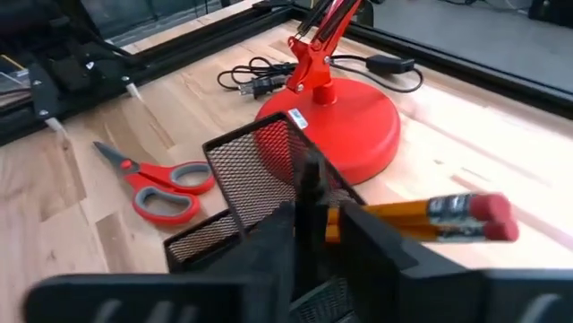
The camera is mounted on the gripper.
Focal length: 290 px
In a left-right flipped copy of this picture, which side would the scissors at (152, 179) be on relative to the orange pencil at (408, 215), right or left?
Right.
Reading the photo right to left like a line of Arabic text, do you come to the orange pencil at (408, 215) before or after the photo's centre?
Before.
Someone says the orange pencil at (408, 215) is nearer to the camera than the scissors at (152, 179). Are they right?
Yes.
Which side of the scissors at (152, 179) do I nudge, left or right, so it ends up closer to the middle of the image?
Left.
